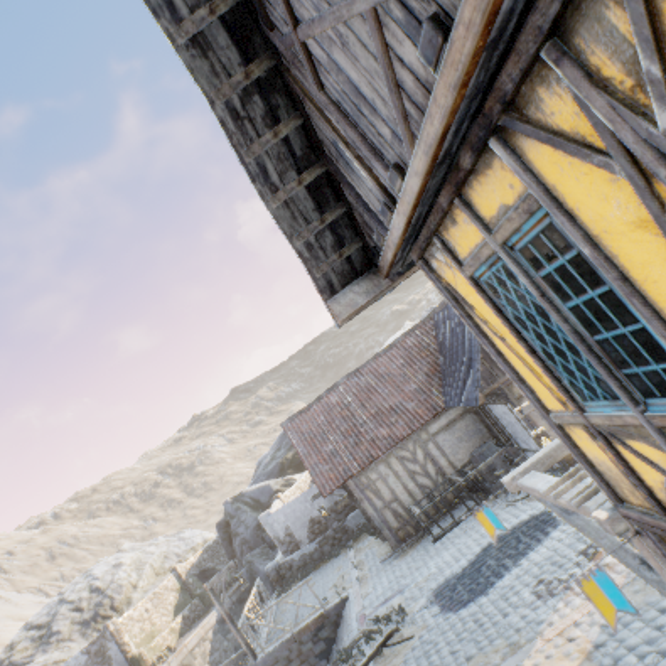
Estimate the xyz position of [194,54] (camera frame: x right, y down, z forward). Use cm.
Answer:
(-101, -200, 384)

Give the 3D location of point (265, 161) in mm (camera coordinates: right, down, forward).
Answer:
(-585, -1436, 4501)

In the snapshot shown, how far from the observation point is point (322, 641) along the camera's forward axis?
18072mm

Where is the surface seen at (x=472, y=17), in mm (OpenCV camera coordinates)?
(486, -1123, 2002)

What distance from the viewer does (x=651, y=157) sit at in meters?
2.13

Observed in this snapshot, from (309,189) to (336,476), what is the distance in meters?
16.0

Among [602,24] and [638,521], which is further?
[638,521]

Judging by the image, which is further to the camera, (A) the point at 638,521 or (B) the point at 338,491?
(B) the point at 338,491

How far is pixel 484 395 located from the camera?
15.7 metres

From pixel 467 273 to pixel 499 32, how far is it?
2386mm

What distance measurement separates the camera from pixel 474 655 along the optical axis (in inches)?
406

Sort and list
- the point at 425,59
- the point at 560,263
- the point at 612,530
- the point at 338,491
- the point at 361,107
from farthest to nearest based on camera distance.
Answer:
the point at 338,491 → the point at 612,530 → the point at 361,107 → the point at 560,263 → the point at 425,59

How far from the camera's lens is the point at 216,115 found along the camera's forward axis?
4.12 metres

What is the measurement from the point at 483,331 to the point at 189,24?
342 centimetres

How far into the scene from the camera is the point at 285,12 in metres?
3.38

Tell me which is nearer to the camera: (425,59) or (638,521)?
(425,59)

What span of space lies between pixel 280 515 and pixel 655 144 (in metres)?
25.6

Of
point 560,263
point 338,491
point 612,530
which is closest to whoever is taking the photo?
point 560,263

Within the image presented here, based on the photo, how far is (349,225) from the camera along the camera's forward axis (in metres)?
5.24

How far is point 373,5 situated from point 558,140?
1.04 m

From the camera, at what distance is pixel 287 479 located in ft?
118

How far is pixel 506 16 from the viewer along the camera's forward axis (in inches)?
79.8

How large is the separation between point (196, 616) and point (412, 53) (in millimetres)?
35299
